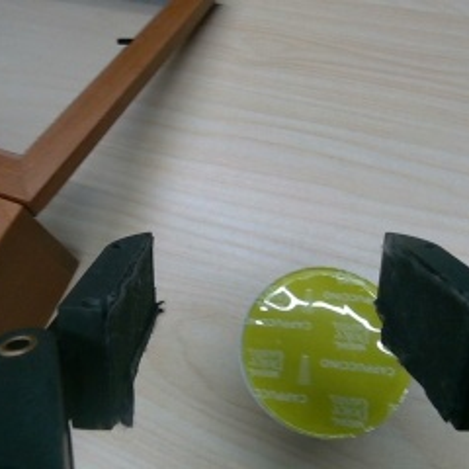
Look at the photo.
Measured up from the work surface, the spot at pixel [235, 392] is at 0.0 cm.
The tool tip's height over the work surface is 6.7 cm.
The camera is 17.1 cm above the work surface.
